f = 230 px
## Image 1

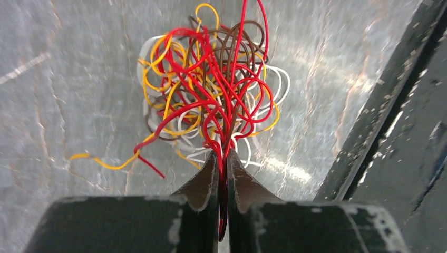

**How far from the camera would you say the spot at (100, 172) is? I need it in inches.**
Roughly 9.0 inches.

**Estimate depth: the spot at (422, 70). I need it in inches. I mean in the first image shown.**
Roughly 8.2 inches.

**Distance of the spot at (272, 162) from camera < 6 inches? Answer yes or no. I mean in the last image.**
No.

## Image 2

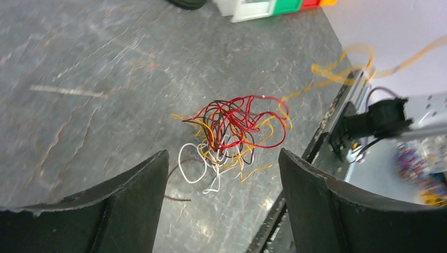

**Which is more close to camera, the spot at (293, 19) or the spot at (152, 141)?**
The spot at (152, 141).

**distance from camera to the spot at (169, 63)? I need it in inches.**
Roughly 13.0 inches.

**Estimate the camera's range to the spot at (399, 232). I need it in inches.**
Roughly 1.9 inches.

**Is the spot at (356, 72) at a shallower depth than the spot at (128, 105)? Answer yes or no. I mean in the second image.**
No.

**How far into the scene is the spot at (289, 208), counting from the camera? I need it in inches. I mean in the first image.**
Roughly 1.3 inches.

